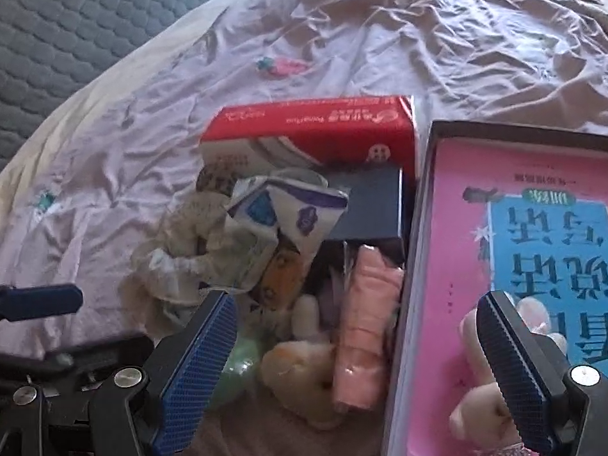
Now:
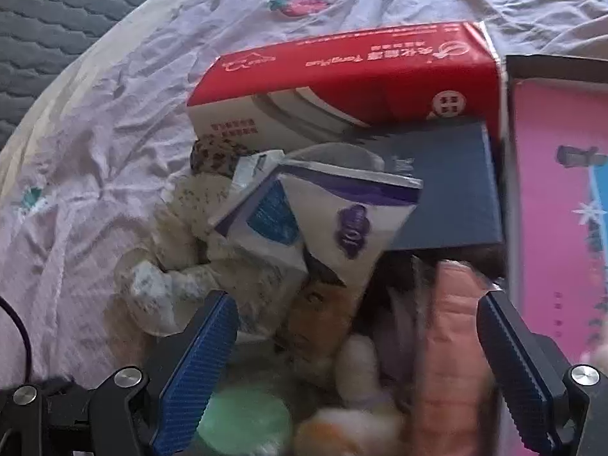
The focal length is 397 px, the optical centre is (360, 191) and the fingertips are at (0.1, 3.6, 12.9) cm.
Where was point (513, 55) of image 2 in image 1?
[438, 121]
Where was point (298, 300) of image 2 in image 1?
[271, 261]
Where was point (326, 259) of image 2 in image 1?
[290, 235]
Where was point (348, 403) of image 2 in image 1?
[298, 338]
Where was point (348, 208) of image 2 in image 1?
[305, 207]
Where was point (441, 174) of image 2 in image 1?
[367, 196]
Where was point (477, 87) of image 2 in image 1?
[399, 143]
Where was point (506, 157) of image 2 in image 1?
[420, 191]
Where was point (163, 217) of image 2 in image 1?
[174, 219]
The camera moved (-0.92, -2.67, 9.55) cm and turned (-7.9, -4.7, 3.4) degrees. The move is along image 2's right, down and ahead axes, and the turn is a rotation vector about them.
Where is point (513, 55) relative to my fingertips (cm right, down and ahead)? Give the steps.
Match in image 1: (438, 121)
Lens distortion: too large to triangulate
Depth ≈ 25.1 cm
Right of the camera ≈ 10.7 cm
Down from the camera ≈ -9.5 cm
Offset = (right, down, depth) − fingertips = (10.7, -9.5, 25.1) − (0.1, 3.6, 12.9) = (10.6, -13.1, 12.2) cm
Is that point where the fingertips would close? no
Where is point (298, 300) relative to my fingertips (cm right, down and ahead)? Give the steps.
Match in image 1: (271, 261)
Lens distortion: small
Without the rotation = (271, 261) rotated by (7.9, 4.7, -3.4) degrees = (308, 209)
Disparity in y = 209 − 300 = -91 px
Pixels from centre = 209 − 191 = 18 px
Depth = (focal length × move down − pixels from centre × move ahead) / disparity = (397 × (-2.67) − 18 × 9.55) / (-91) = (-1059.99 − 171.9) / (-91) = -1231.89 / (-91) = 13.5 cm
Right of the camera = (x − centre x) × depth / focal length = (298 − 360) × 13.5 / 397 = -2.1 cm
Down from the camera = (y − centre y) × depth / focal length = (300 − 191) × 13.5 / 397 = 3.7 cm
Offset = (right, down, depth) − fingertips = (-2.1, 3.7, 13.5) − (0.1, 3.6, 12.9) = (-2.2, 0.1, 0.6) cm
Is that point where the fingertips would close? maybe
